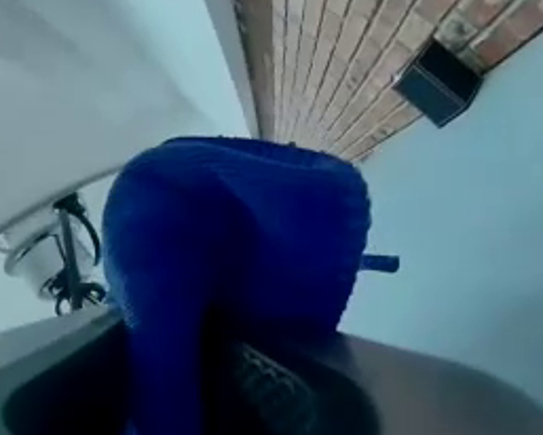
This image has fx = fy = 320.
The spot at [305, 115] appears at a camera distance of 161.5 cm.
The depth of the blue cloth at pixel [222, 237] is 9.8 cm.
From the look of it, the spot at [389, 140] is 110.7 cm from the camera.
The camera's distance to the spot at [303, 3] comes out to 74.8 cm.
